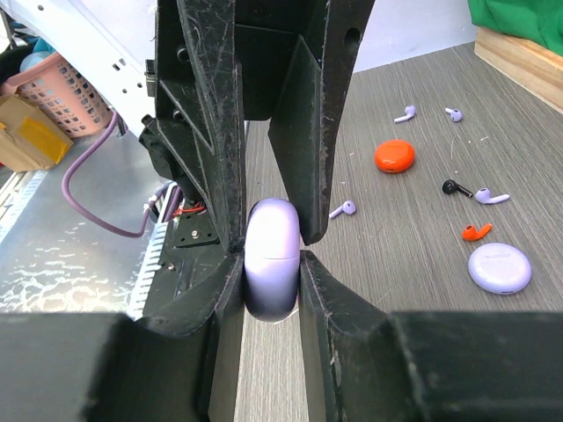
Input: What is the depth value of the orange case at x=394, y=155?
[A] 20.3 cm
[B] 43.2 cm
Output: B
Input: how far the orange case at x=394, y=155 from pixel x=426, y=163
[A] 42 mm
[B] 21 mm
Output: A
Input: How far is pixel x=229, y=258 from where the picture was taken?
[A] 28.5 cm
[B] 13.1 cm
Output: B
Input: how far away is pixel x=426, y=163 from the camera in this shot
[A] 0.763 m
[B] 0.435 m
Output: B
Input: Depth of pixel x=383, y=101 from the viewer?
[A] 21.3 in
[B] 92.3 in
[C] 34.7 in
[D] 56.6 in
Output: A
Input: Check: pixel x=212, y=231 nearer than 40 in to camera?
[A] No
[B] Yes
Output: B
